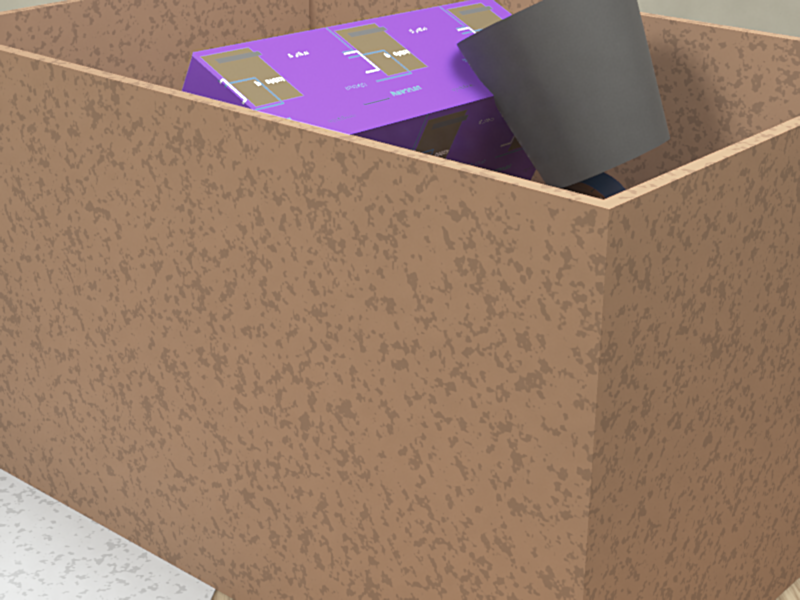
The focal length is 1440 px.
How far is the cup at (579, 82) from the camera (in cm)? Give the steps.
True span ≈ 6.9 cm
Opposite edges: (504, 118), (648, 51)
Span in the image = √((648 − 504)² + (118 − 51)²) = 159 px
Distance from the camera = focal length × true span / span in the image = 1440 × 6.9 / 159 = 62.5 cm
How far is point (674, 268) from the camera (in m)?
0.475
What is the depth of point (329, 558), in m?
0.571
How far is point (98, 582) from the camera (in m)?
0.635
